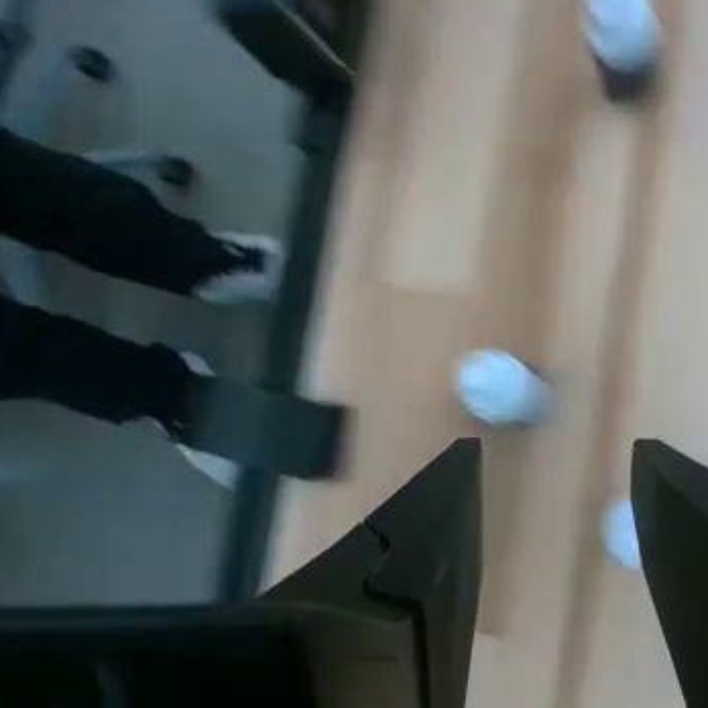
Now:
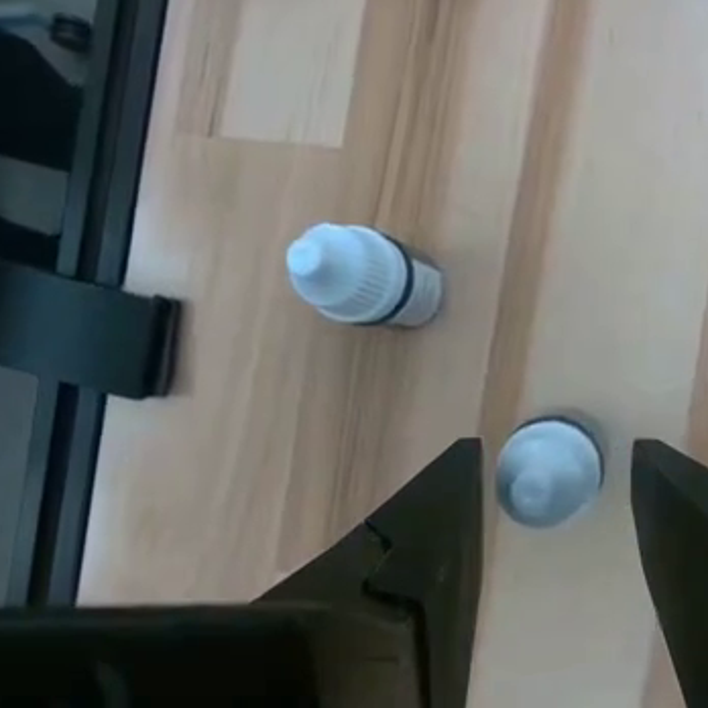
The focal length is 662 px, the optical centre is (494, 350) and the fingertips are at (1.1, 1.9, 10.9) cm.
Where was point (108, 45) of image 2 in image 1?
[295, 218]
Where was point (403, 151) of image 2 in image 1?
[520, 295]
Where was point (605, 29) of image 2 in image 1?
[669, 210]
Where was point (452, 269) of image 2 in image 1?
[559, 383]
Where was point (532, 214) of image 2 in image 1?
[620, 342]
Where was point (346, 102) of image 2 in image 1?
[476, 260]
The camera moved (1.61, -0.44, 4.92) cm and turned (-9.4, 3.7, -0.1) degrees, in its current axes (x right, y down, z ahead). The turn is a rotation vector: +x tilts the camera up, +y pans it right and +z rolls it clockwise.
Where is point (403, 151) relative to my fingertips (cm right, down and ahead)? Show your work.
In image 1: (520, 295)
Lens distortion: small
With the camera's turn undone = (520, 295) rotated by (9.4, -3.7, 0.1) degrees = (477, 183)
Disparity in x = 477 − 403 = 74 px
Pixels from centre = 477 − 494 = -17 px
Depth = (focal length × move right − pixels from centre × move ahead) / disparity = (662 × 1.61 − (-17) × 4.92) / 74 = (1065.82 − (-83.64)) / 74 = 1149.46 / 74 = 15.5 cm
Right of the camera = (x − centre x) × depth / focal length = (403 − 494) × 15.5 / 662 = -2.1 cm
Down from the camera = (y − centre y) × depth / focal length = (151 − 350) × 15.5 / 662 = -4.7 cm
Offset = (right, down, depth) − fingertips = (-2.1, -4.7, 15.5) − (1.1, 1.9, 10.9) = (-3.2, -6.6, 4.6) cm
Would the fingertips close on that exact spot? no
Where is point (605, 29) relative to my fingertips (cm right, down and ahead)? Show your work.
In image 1: (669, 210)
Lens distortion: small
With the camera's turn undone = (669, 210) rotated by (9.4, -3.7, 0.1) degrees = (632, 95)
Disparity in y = 95 − 29 = 66 px
Pixels from centre = 95 − 350 = -255 px
Depth = (focal length × move down − pixels from centre × move ahead) / disparity = (662 × (-0.44) − (-255) × 4.92) / 66 = (-291.28 − (-1254.6)) / 66 = 963.32 / 66 = 14.6 cm
Right of the camera = (x − centre x) × depth / focal length = (605 − 494) × 14.6 / 662 = 2.4 cm
Down from the camera = (y − centre y) × depth / focal length = (29 − 350) × 14.6 / 662 = -7.1 cm
Offset = (right, down, depth) − fingertips = (2.4, -7.1, 14.6) − (1.1, 1.9, 10.9) = (1.3, -9.0, 3.7) cm
Would the fingertips close on that exact spot? no
